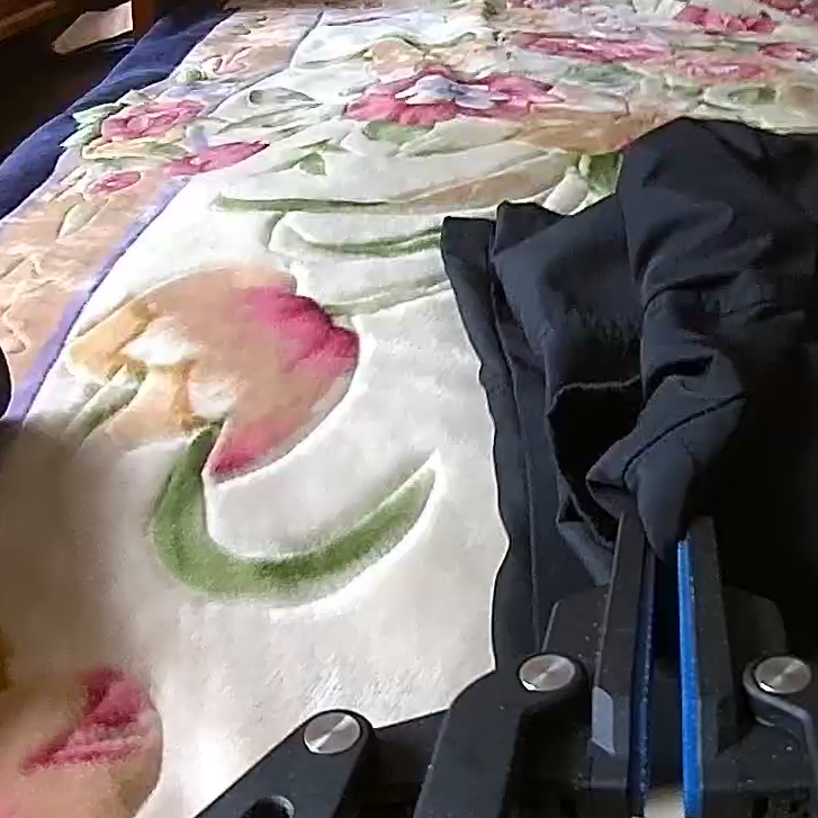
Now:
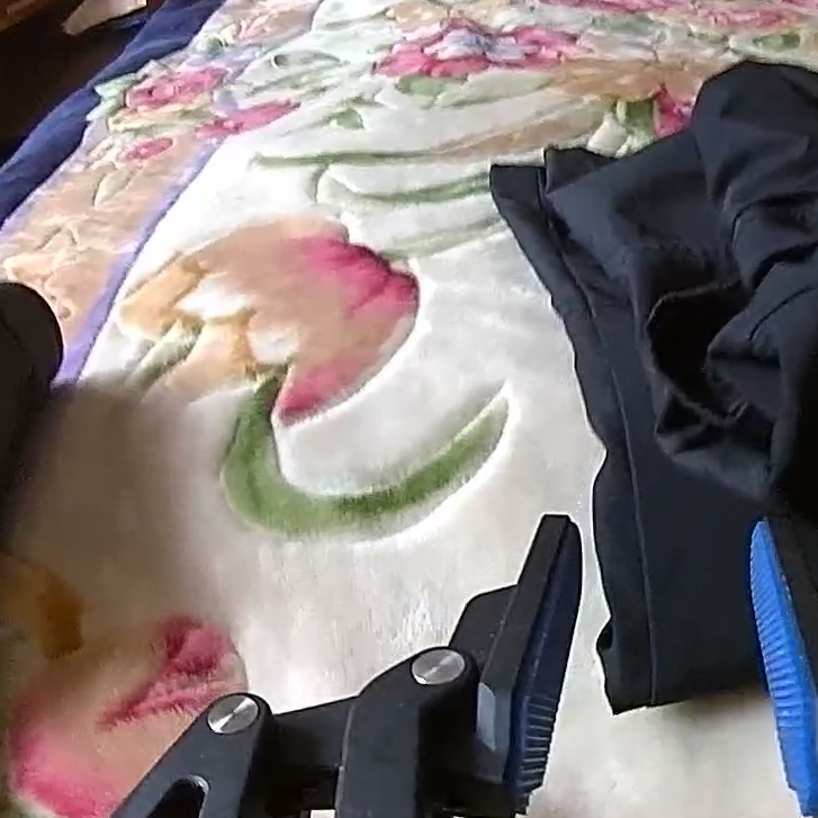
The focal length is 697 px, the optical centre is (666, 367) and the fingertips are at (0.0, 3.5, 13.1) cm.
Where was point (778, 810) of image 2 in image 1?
out of view
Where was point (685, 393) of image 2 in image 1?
[577, 495]
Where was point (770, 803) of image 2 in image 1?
out of view
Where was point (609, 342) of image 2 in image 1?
[527, 422]
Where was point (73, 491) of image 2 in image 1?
[9, 532]
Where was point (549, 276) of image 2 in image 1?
[480, 344]
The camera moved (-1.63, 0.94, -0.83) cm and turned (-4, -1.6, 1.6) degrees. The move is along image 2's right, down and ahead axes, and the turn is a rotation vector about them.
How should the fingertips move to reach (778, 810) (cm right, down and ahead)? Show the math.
In image 1: out of view, so can't triangulate
Estimated depth ≈ 14.1 cm
Right of the camera ≈ 2.7 cm
Down from the camera ≈ 10.6 cm
Offset = (right, down, depth) - fingertips = (2.7, 10.6, 14.1) - (0.0, 3.5, 13.1) = (2.7, 7.1, 1.0) cm
Is that point where the fingertips would close? no
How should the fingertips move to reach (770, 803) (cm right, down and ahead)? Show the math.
In image 1: out of view, so can't triangulate
Estimated depth ≈ 14.2 cm
Right of the camera ≈ 2.5 cm
Down from the camera ≈ 10.5 cm
Offset = (right, down, depth) - fingertips = (2.5, 10.5, 14.2) - (0.0, 3.5, 13.1) = (2.5, 7.0, 1.1) cm
Is that point where the fingertips would close? no
